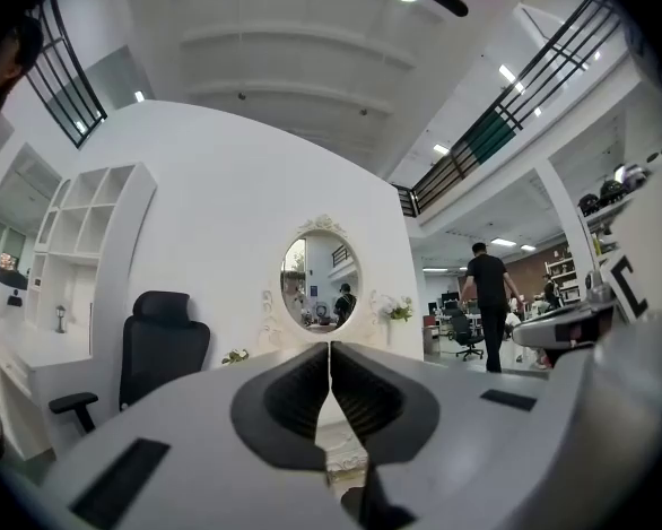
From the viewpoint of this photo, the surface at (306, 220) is 95.2 cm away.
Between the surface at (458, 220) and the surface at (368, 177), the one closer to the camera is the surface at (368, 177).
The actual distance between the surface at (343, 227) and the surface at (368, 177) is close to 61.4 cm.
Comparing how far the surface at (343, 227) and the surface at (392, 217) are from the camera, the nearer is the surface at (343, 227).
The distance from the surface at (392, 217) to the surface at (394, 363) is 131.0 cm.
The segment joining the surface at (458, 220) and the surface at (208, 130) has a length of 380.7 cm.
